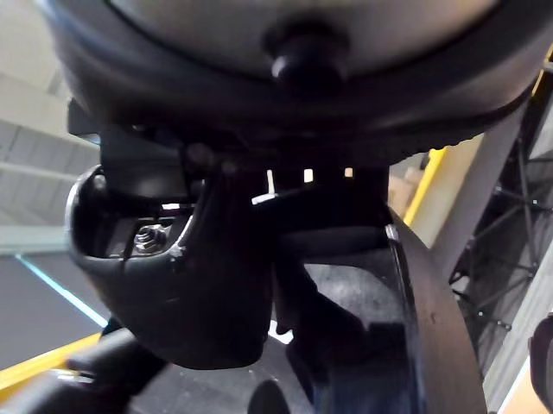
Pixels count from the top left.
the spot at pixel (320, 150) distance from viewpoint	0.064m
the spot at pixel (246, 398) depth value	0.095m
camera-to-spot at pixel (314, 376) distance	0.080m
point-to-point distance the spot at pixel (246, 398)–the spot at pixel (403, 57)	0.113m
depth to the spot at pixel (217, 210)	0.063m
